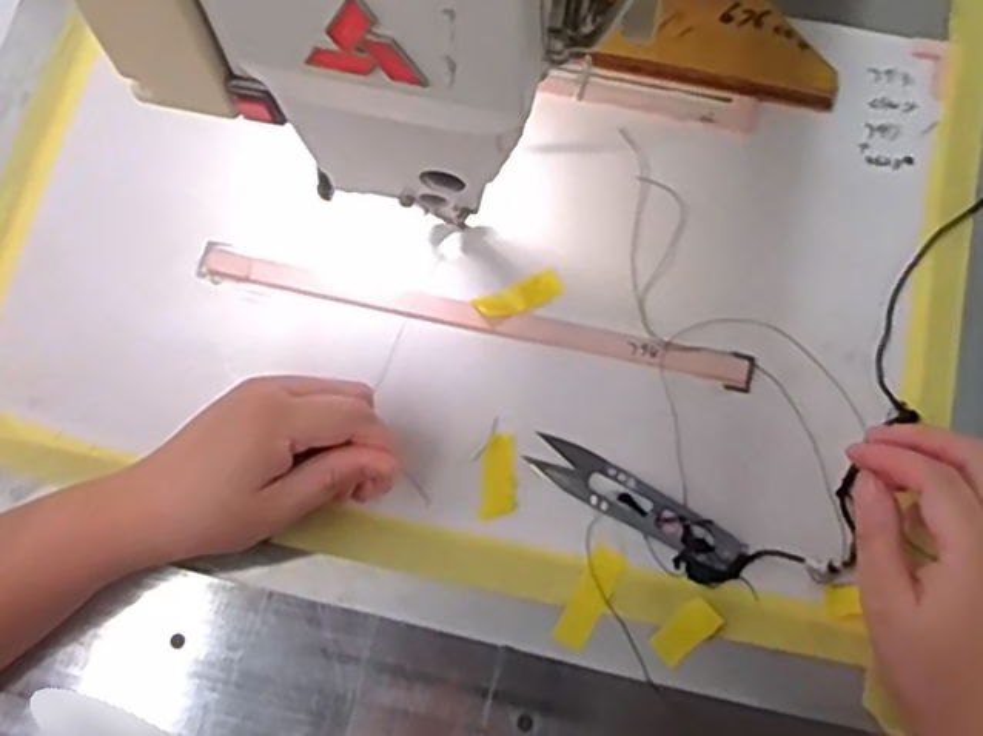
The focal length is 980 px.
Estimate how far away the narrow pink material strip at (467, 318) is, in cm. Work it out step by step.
Opposite edges: (200, 258), (753, 375)
Actual size ≈ 27.8 cm
Size in pixels = sqrt((753 - 200)^2 + (375 - 258)^2) = 565 px
Depth = focal length * actual size / size in pixels = 980 * 27.8 / 565 = 48.2 cm
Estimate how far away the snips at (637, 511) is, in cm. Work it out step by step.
Opposite edges: (538, 432), (744, 553)
Actual size ≈ 11.0 cm
Size in pixels = sqrt((744 - 538)^2 + (553 - 432)^2) = 239 px
Depth = focal length * actual size / size in pixels = 980 * 11.0 / 239 = 45.1 cm
